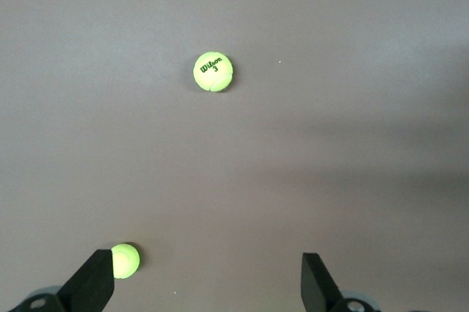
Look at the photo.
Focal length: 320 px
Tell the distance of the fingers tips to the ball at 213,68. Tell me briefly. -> That's about 42.4 cm.
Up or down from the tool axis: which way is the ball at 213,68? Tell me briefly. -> Move up.
